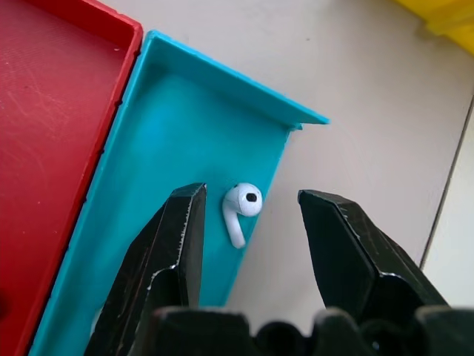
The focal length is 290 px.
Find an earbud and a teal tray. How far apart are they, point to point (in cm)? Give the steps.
Earbud: at (242, 200), depth: about 12.4 cm
Teal tray: at (195, 122), depth: about 12.8 cm
Difference in the image plane: about 4.0 cm
Depth difference = 12.8 - 12.4 = 0.4 cm
Straight-line distance = sqrt(difference in the image plane^2 + depth difference^2) = sqrt(4.0^2 + 0.4^2) = 4.0 cm
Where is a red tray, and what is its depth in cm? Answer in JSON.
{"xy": [69, 52], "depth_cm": 11.1}
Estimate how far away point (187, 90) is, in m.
0.125
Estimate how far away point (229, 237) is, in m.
0.136
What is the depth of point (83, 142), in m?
0.116
